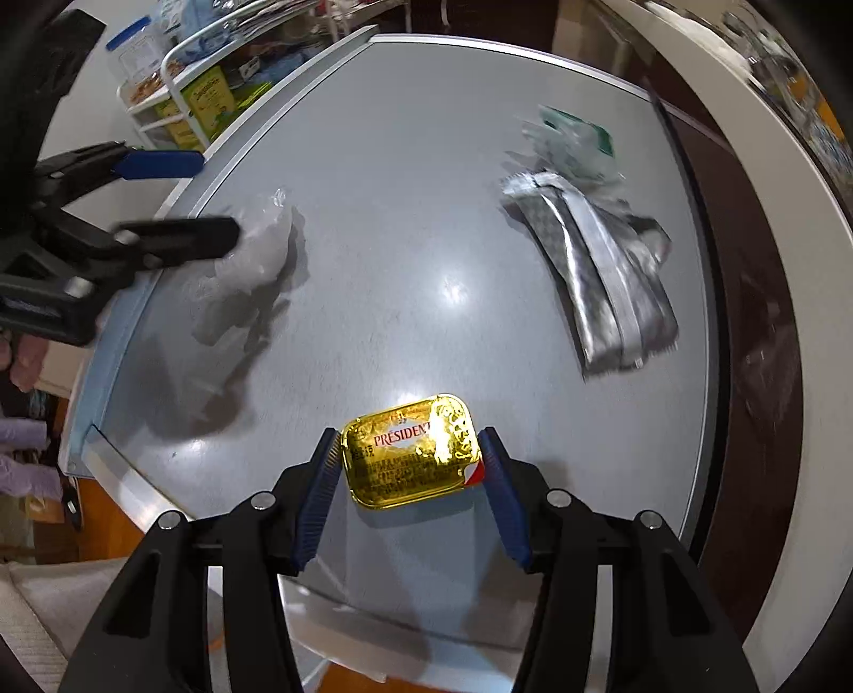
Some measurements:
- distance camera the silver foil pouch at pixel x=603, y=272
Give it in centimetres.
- About 13.0 centimetres.
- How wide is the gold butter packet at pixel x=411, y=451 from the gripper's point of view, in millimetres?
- Something like 48 millimetres.
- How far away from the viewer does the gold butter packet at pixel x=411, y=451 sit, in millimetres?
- The depth is 111 millimetres.
